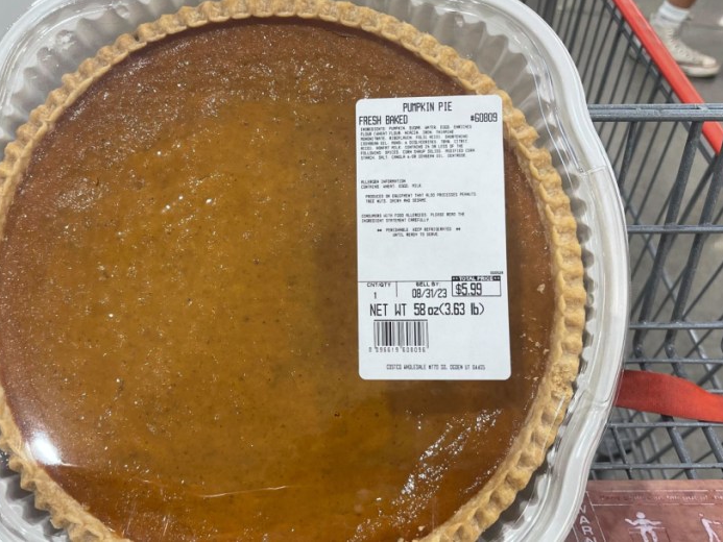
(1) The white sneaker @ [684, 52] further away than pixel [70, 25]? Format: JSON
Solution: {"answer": true}
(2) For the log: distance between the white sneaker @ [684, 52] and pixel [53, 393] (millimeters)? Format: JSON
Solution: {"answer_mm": 2174}
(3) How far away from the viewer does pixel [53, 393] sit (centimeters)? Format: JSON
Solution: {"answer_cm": 104.0}
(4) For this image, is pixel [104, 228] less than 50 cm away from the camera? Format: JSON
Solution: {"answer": false}
